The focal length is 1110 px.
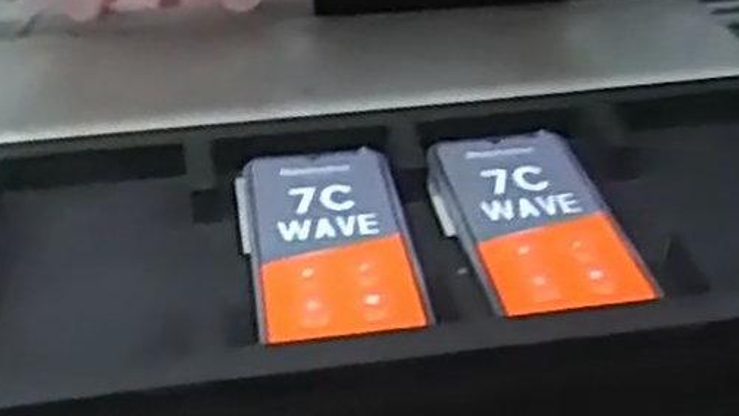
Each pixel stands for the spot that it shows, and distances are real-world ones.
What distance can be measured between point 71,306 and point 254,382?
94 mm

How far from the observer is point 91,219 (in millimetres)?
552

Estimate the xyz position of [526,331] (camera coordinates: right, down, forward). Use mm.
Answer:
(67, 52, 474)

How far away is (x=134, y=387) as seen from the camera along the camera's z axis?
453 millimetres

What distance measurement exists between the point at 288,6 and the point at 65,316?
502mm

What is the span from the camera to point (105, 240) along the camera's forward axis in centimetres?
53.7

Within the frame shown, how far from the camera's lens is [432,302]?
1.654 ft

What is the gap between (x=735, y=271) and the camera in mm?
515

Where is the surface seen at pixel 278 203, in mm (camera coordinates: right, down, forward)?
(-47, -2, 572)

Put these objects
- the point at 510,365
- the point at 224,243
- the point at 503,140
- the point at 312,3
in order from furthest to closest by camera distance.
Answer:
the point at 312,3 → the point at 503,140 → the point at 224,243 → the point at 510,365

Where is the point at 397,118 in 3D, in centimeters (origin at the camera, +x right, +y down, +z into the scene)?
(1.6, -5.1, 62.8)

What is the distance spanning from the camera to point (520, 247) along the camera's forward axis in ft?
1.768

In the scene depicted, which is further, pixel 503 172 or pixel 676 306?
pixel 503 172

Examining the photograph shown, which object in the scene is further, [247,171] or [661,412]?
[247,171]

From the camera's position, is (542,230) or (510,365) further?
(542,230)

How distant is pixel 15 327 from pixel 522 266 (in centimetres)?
23.1

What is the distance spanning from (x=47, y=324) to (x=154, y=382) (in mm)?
63

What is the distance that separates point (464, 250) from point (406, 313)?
60 mm

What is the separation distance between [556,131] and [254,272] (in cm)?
20.3

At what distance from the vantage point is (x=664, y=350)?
475 millimetres

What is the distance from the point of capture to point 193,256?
532 millimetres

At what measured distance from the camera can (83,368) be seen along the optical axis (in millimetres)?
458

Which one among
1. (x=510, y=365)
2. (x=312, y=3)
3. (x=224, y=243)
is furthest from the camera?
(x=312, y=3)
